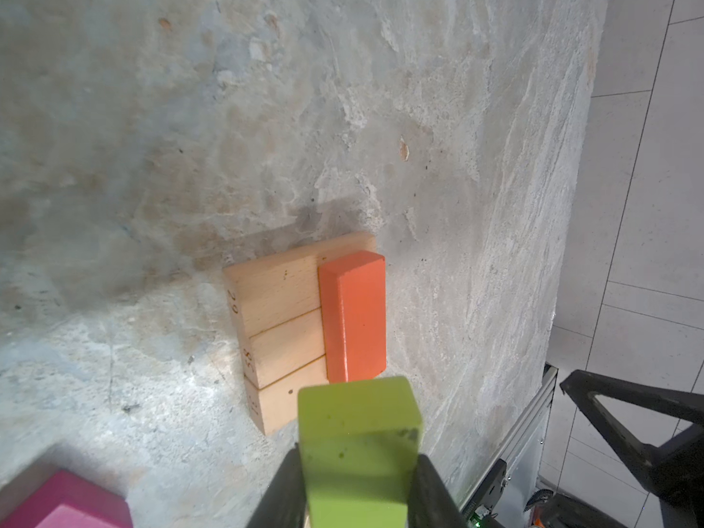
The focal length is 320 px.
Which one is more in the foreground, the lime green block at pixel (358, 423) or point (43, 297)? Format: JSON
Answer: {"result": "lime green block at pixel (358, 423)"}
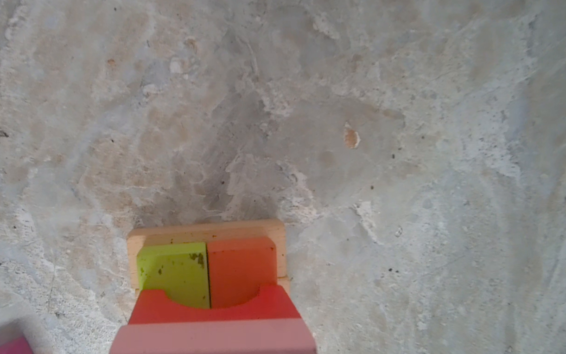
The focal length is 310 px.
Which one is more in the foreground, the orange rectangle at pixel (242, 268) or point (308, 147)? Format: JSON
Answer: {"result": "orange rectangle at pixel (242, 268)"}
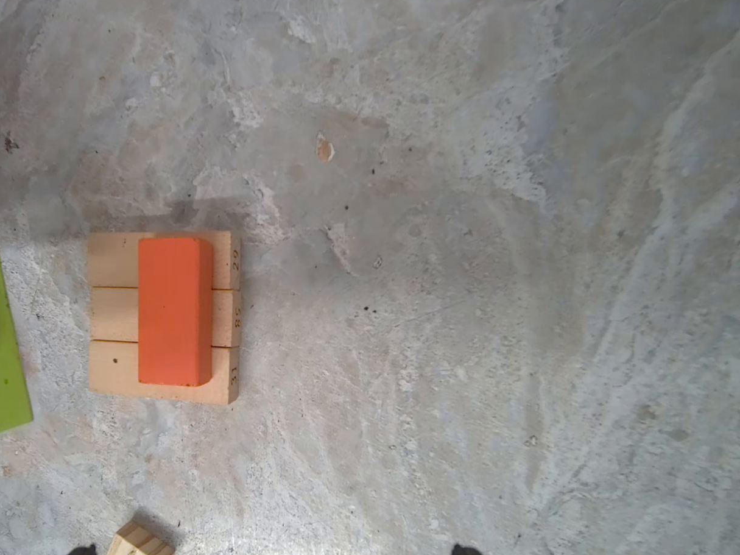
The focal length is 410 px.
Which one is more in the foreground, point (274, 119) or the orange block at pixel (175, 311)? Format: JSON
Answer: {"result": "orange block at pixel (175, 311)"}
